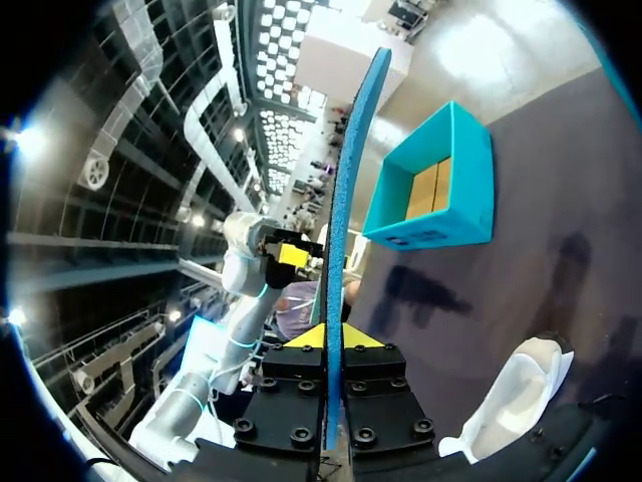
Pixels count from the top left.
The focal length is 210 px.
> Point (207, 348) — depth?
Roughly 1.704 metres
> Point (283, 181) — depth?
Roughly 8.043 metres
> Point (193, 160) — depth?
Roughly 5.258 metres
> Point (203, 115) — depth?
Roughly 4.752 metres
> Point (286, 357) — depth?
Roughly 0.076 metres
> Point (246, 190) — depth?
Roughly 7.898 metres
